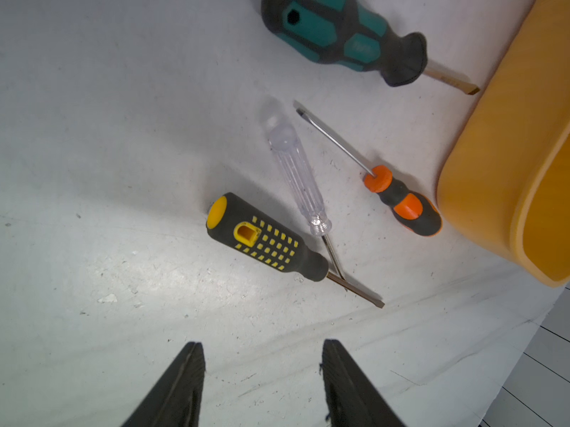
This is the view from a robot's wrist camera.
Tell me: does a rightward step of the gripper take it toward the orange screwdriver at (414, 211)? yes
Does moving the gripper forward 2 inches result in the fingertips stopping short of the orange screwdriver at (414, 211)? yes
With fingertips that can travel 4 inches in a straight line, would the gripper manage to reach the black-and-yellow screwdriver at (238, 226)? yes
